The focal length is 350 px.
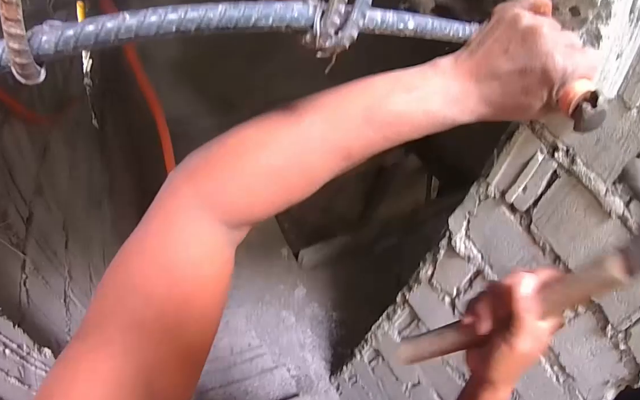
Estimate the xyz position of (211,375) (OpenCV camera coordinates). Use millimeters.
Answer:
(-589, 978, 1701)

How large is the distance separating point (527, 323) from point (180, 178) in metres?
0.306

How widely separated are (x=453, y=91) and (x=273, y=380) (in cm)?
184.9

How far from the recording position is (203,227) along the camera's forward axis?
236mm

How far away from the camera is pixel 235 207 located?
253 millimetres

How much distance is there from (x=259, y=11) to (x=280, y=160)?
0.120 m

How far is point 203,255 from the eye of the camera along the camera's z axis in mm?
228

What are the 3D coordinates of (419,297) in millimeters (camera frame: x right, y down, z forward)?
(372, 363, 1239)

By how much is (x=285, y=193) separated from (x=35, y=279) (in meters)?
0.621

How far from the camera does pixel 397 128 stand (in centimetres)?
25.8

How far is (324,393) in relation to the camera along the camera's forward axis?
2.260 m

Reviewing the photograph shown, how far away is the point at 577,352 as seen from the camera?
0.692 m

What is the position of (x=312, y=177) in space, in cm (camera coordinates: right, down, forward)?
(-0.5, -1.7, 26.7)

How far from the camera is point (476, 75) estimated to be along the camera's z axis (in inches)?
9.43

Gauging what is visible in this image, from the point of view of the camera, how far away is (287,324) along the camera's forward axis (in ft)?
8.501

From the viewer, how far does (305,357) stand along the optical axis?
243.6 centimetres
